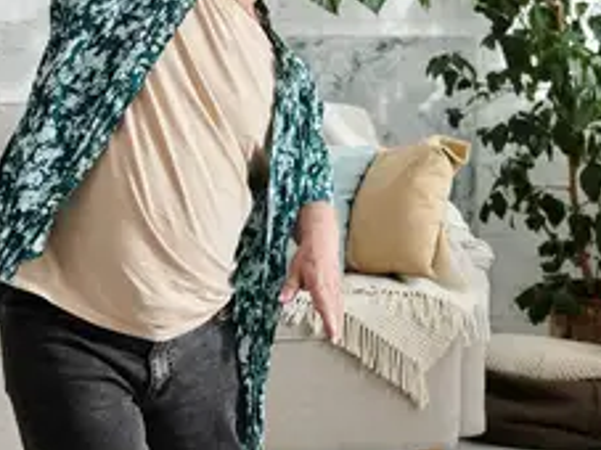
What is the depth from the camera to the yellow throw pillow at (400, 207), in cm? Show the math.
Opposite edges: (435, 136), (395, 278)
Real size parallel to the image plane ≈ 30.6 cm
Size in the image = √((435 - 395)² + (278 - 136)²) = 148 px
Focal length ≈ 1890 px
Depth = focal length × real size / size in the image = 1890 × 30.6 / 148 = 390.8 cm
